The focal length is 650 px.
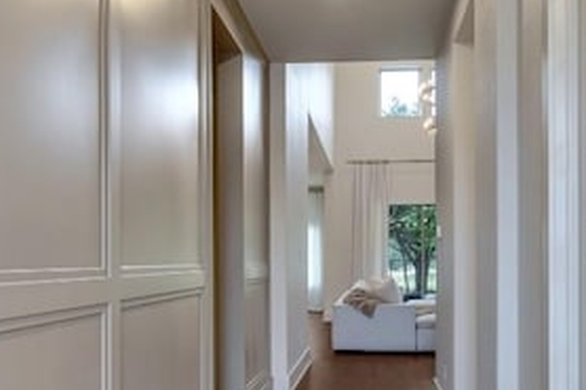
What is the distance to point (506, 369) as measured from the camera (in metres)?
2.38

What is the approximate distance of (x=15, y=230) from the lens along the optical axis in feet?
4.98

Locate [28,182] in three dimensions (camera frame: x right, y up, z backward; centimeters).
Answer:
(-63, 2, -158)

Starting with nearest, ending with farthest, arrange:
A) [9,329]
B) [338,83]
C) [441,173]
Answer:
[9,329] < [441,173] < [338,83]

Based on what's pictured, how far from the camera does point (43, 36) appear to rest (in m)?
1.68

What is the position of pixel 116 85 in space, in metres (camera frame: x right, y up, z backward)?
(-0.55, 0.34, -2.11)

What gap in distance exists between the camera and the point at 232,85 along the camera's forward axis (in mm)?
4171

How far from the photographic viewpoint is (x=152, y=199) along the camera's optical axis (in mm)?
2478

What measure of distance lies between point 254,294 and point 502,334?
7.57 ft

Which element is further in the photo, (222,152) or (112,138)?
(222,152)

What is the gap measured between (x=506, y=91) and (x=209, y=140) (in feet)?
4.85

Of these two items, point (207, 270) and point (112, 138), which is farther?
point (207, 270)

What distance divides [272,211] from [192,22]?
2.12 metres

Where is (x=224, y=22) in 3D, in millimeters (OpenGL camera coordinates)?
(-368, 923, -3663)

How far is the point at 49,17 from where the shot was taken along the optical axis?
1713mm

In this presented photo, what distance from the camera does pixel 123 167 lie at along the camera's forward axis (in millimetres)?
2174

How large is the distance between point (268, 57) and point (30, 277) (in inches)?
143

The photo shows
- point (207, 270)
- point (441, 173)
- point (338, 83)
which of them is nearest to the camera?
point (207, 270)

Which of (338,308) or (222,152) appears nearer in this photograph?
(222,152)

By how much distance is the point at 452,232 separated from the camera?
12.8 feet

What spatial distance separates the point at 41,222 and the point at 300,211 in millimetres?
4449

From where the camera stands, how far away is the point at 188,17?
296 cm

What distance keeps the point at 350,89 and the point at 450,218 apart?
7.38 meters
